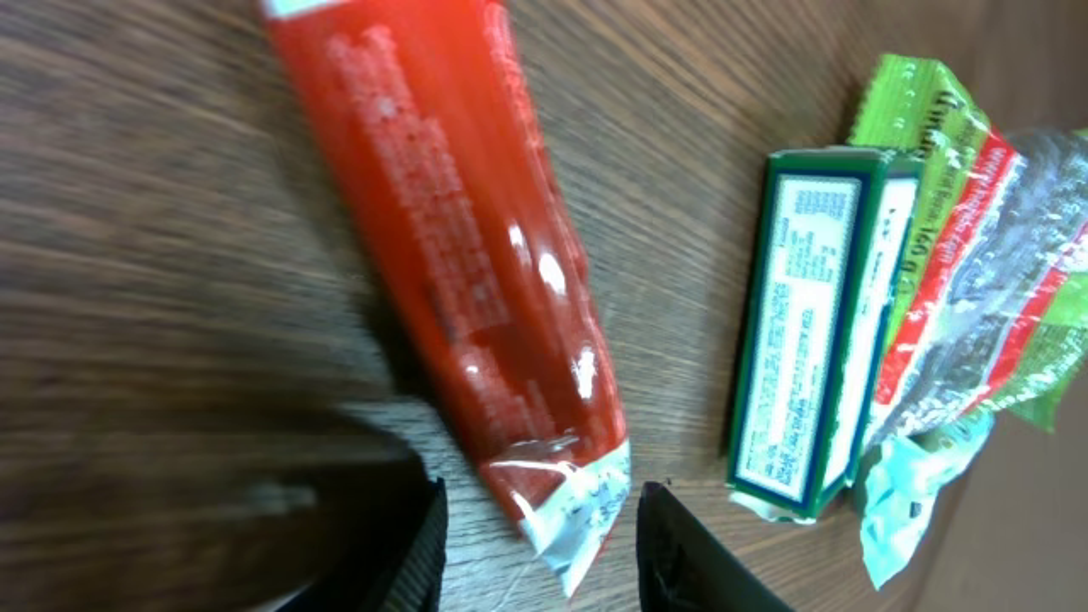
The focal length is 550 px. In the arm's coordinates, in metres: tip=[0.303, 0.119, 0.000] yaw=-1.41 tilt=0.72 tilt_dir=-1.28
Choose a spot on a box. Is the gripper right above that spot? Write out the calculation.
Box: at (840, 187)
Going straight down, the gripper lands at: (537, 507)
Offset right in the picture ≈ 0.083 m
Offset up in the picture ≈ 0.047 m
Picture right, in the arm's axes = (cos(yaw), sin(yaw)) = (cos(-1.41), sin(-1.41)) = (0.160, -0.987)
Picture up, in the arm's axes = (-sin(yaw), cos(yaw)) = (0.987, 0.160)
Move = offset right × picture right + offset up × picture up = 0.083 × (0.160, -0.987) + 0.047 × (0.987, 0.160) = (0.060, -0.074) m
Target = tip + move = (0.303, 0.119) + (0.060, -0.074) = (0.363, 0.045) m
Distance to move = √(0.060² + (-0.074)²) = 0.095 m
Lined up (within 0.02 m)? 0.095 ≥ 0.02, so no
